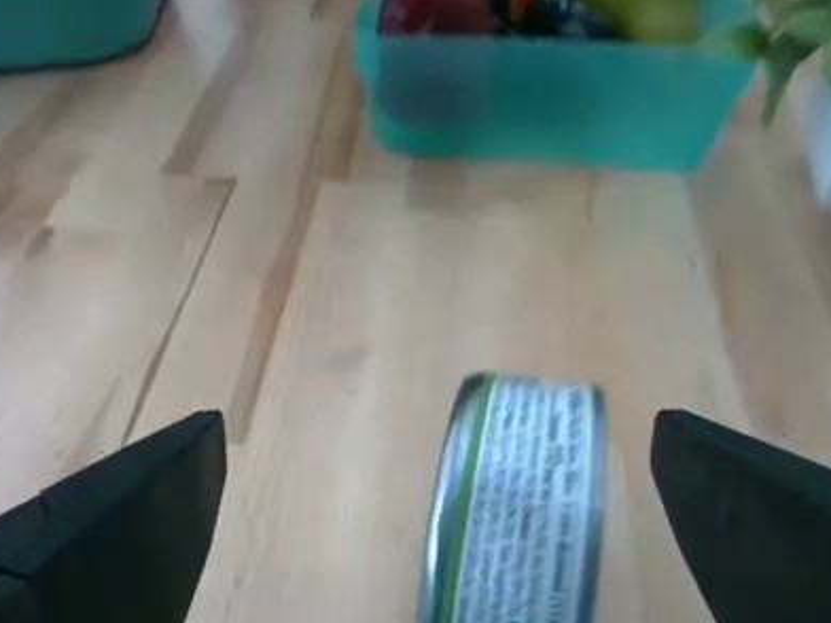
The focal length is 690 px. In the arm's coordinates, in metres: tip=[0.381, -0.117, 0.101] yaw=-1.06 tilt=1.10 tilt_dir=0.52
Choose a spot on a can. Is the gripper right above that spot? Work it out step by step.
Can: at (516, 535)
Where the gripper would land: (435, 548)
Offset right in the picture ≈ 0.017 m
Offset up in the picture ≈ 0.001 m
Picture right, in the arm's axes = (cos(yaw), sin(yaw)) = (cos(-1.06), sin(-1.06)) = (0.489, -0.872)
Picture up, in the arm's axes = (-sin(yaw), cos(yaw)) = (0.872, 0.489)
Move = offset right × picture right + offset up × picture up = 0.017 × (0.489, -0.872) + 0.001 × (0.872, 0.489) = (0.009, -0.014) m
Target = tip + move = (0.381, -0.117) + (0.009, -0.014) = (0.390, -0.131) m
Length of the move = √(0.009² + (-0.014)²) = 0.017 m
Lined up (within 0.02 m)? 0.017 < 0.02, so yes
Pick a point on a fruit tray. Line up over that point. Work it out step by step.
Fruit tray: at (545, 85)
Where the gripper would land: (435, 548)
Offset right in the picture ≈ 0.064 m
Offset up in the picture ≈ 0.232 m
Picture right, in the arm's axes = (cos(yaw), sin(yaw)) = (cos(-1.06), sin(-1.06)) = (0.489, -0.872)
Picture up, in the arm's axes = (-sin(yaw), cos(yaw)) = (0.872, 0.489)
Move = offset right × picture right + offset up × picture up = 0.064 × (0.489, -0.872) + 0.232 × (0.872, 0.489) = (0.234, 0.058) m
Target = tip + move = (0.381, -0.117) + (0.234, 0.058) = (0.615, -0.059) m
Length of the move = √(0.234² + 0.058²) = 0.241 m
Lined up before moving (within 0.02 m)? 0.241 ≥ 0.02, so no
